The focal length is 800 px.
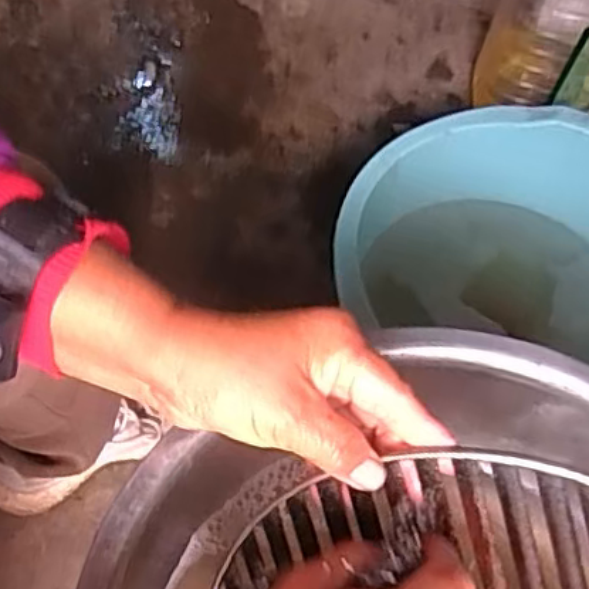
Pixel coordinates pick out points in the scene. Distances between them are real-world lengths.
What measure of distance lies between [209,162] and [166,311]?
2.512 ft

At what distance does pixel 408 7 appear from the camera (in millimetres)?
1253

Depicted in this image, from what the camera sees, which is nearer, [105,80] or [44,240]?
[44,240]

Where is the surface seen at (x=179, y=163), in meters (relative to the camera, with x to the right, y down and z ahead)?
(-0.158, -0.173, 1.086)

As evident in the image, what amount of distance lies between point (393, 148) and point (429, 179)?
3.18 inches

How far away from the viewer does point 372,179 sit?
2.833 feet

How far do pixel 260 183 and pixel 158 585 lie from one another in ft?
2.31

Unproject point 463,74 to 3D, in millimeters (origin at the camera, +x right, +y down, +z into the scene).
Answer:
(229, -302, 1189)

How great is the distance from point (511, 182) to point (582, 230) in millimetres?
99

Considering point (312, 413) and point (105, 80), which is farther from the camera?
point (105, 80)

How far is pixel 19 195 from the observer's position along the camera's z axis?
36.1cm

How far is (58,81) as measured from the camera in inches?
44.01

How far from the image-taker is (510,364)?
17.91 inches

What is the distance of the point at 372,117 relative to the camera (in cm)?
113.7

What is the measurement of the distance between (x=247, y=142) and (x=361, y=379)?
792 millimetres

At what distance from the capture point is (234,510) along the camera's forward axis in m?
0.48

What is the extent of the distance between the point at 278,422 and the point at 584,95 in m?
0.87

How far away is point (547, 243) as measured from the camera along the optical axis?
3.234 feet

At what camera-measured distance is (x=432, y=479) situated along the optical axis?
35.0cm

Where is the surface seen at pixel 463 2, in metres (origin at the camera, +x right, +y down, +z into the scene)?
(0.242, -0.427, 1.269)
